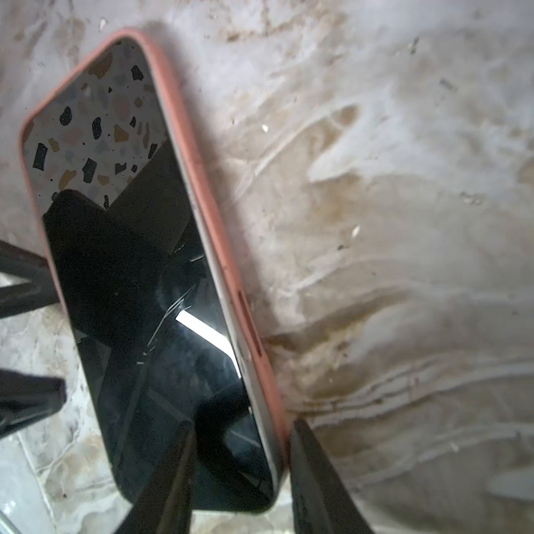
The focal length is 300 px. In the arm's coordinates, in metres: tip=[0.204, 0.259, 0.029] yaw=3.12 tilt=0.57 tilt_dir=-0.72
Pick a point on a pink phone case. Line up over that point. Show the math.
Pink phone case: pixel (173, 106)
Going straight down, the gripper lands at: (240, 435)
Gap right in the picture ≈ -0.023 m
Gap up in the picture ≈ 0.096 m
Picture right, in the arm's axes = (cos(yaw), sin(yaw)) = (cos(3.12), sin(3.12)) = (-1.000, 0.022)
Picture up, in the arm's axes = (-sin(yaw), cos(yaw)) = (-0.022, -1.000)
Move = gap right × picture right + gap up × picture up = -0.023 × (-1.000, 0.022) + 0.096 × (-0.022, -1.000) = (0.021, -0.097) m
Goal = tip + move = (0.204, 0.259) + (0.021, -0.097) = (0.225, 0.162) m
Length of the move = √(0.021² + (-0.097)²) = 0.099 m
Lined up before moving (within 0.02 m)? 0.099 ≥ 0.02, so no
